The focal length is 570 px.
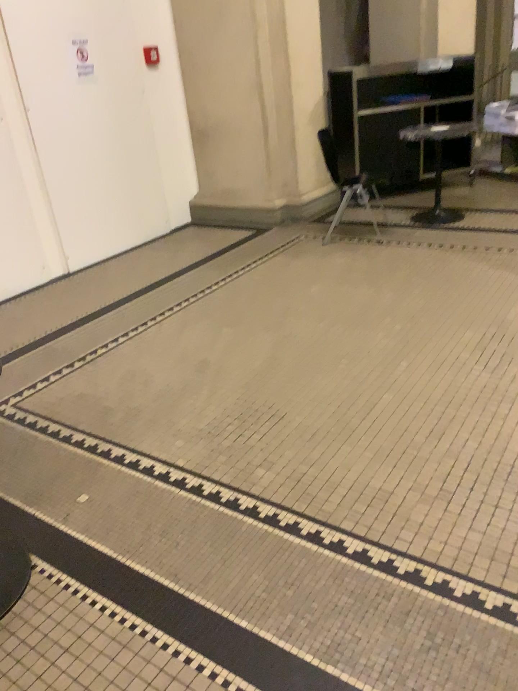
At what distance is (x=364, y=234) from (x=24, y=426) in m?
3.16

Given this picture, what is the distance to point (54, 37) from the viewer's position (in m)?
4.18

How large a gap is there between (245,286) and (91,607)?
259 cm

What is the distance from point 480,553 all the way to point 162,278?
10.4 feet

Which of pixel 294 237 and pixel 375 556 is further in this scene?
pixel 294 237

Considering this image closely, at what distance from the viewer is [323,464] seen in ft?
6.96

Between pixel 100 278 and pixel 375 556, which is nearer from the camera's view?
pixel 375 556

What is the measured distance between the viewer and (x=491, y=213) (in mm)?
4934

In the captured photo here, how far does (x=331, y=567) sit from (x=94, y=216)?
3.82m

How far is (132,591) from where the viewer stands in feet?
5.53

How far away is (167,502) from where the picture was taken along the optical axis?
2029 millimetres

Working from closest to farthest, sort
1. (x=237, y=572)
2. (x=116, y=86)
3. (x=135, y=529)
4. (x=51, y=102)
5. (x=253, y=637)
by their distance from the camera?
1. (x=253, y=637)
2. (x=237, y=572)
3. (x=135, y=529)
4. (x=51, y=102)
5. (x=116, y=86)

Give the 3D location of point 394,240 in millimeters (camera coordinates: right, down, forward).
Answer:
(1079, -775, 4539)

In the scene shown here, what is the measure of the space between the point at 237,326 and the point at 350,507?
1.63 metres

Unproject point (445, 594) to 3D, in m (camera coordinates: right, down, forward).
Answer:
(0.51, 0.70, 1.56)

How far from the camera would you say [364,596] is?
1580 mm

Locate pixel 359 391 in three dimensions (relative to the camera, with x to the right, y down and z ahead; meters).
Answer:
(0.45, 0.24, 2.56)

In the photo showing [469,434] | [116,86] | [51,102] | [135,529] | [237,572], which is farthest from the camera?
[116,86]

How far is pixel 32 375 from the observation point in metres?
3.06

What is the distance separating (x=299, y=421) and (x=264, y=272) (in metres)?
1.96

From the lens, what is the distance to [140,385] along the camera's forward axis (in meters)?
2.82

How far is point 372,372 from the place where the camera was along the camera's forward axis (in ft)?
8.84

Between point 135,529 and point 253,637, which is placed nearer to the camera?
point 253,637
